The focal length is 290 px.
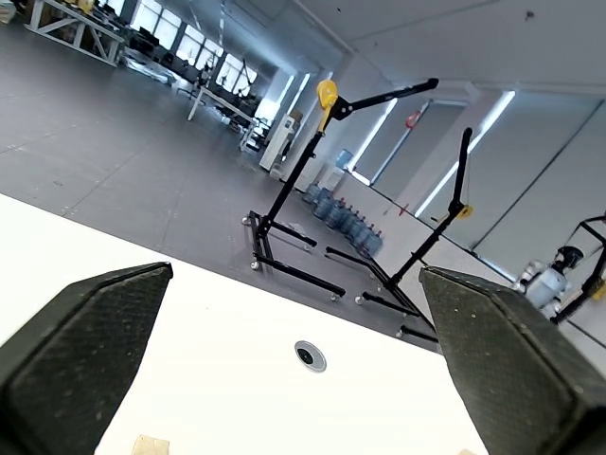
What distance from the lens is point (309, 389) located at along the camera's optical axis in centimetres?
38.5

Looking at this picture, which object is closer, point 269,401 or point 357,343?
point 269,401

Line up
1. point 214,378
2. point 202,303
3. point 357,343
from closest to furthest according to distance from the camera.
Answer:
point 214,378
point 202,303
point 357,343

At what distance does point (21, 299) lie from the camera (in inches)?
10.75

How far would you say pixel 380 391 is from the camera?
1.527 ft

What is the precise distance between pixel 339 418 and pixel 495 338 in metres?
0.367

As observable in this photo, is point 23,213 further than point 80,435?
Yes

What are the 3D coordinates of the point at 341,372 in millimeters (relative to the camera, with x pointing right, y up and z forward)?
(61, -195, 453)

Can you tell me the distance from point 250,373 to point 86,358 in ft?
1.050

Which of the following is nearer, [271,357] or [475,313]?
[475,313]

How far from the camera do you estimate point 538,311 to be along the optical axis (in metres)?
0.062

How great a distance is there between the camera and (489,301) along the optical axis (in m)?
0.066

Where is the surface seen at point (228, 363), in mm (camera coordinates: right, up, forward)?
(-90, -139, 347)

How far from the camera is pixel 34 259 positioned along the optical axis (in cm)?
31.7

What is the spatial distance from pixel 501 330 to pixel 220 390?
31.3 cm

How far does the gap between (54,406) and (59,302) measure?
0.021 meters

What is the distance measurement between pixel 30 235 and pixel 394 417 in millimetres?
541

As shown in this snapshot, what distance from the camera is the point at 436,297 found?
88 millimetres

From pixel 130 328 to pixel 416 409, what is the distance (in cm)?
52.8

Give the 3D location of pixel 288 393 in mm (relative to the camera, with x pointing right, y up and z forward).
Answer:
(-18, -181, 359)

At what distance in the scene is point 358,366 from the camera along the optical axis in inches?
19.34

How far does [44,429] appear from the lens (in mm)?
49

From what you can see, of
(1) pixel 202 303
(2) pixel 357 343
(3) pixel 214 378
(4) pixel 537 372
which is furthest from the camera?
(2) pixel 357 343
